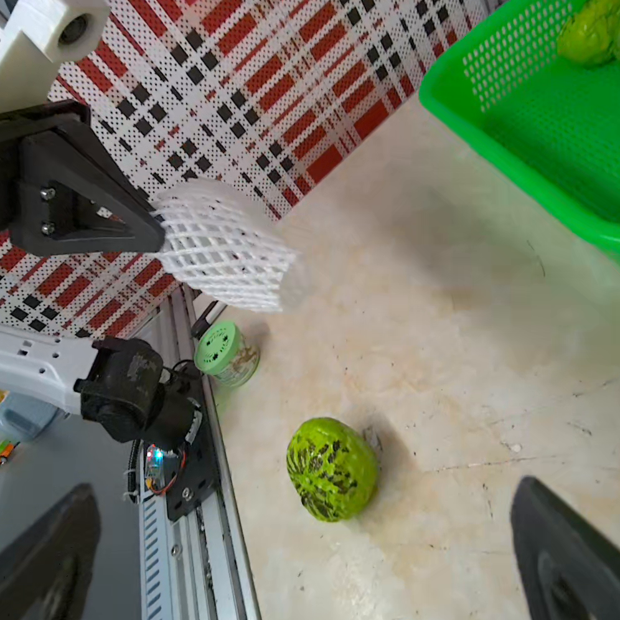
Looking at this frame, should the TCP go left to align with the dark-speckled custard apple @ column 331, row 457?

no

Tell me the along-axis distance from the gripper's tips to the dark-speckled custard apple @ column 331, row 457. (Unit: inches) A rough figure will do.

7

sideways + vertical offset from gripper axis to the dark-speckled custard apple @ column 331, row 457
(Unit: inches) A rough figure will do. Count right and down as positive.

[1, 7]

